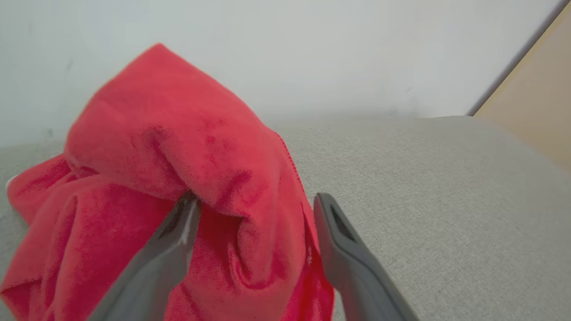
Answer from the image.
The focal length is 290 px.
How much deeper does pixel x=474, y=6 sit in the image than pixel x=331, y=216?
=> ~0.480 m.
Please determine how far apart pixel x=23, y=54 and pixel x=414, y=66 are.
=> ~0.626 m.
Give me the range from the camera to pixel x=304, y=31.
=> ~0.424 m.
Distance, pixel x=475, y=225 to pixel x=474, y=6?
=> ~0.498 m.
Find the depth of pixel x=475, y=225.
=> ~0.265 m.
